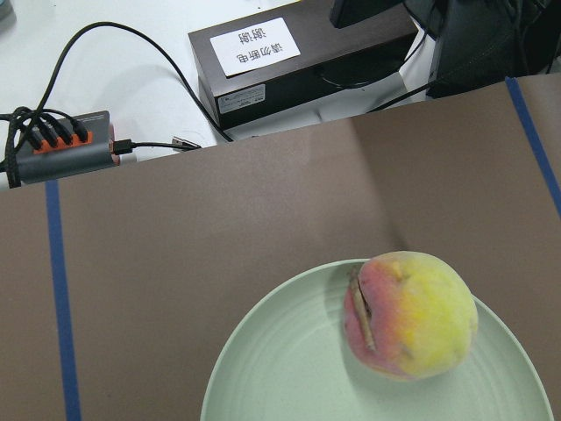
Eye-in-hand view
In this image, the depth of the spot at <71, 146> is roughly 409 millimeters.
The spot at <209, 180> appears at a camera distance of 332 millimeters.
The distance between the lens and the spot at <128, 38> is 480 millimeters.
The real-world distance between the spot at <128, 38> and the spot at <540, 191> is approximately 464 millimeters.
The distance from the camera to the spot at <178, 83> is 467 millimeters.
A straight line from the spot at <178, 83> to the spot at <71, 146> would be 137 millimeters long.
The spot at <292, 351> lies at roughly 288 millimeters from the camera.
